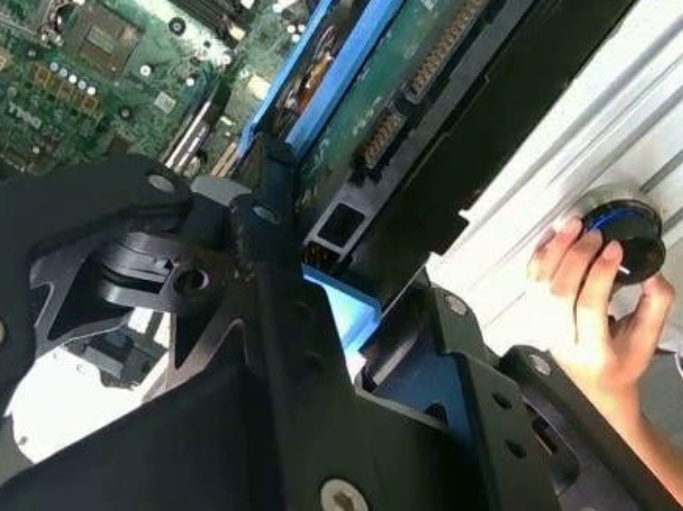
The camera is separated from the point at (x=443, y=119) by 11 cm.
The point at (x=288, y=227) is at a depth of 12 cm.
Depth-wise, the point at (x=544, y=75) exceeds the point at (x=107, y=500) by 5 cm.
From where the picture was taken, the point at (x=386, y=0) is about 13 cm away.
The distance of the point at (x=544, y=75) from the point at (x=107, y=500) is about 9 cm.
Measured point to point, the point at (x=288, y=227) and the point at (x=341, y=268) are 2 cm apart.
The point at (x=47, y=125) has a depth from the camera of 44 cm.
